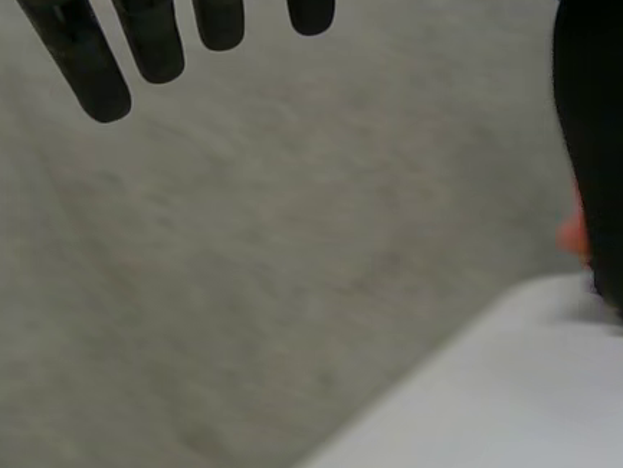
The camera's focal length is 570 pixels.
Could you estimate how far pixel [10, 295] is from the camera, in inches? Number only.
23.0

What depth does the camera see pixel [223, 189] at, in inches? Number only.
28.7

Tell me how far into the scene pixel [350, 149] sits, measured from the camera. Give it in inches. Number only.
33.3

Any idea how far pixel [350, 149] is from pixel [479, 336], in inches? Number only.
13.4

Looking at this photo, what's the depth of pixel [402, 435], in inches? Number only.
25.9

hey which is further back, pixel [374, 465] or pixel [479, 336]
pixel [479, 336]

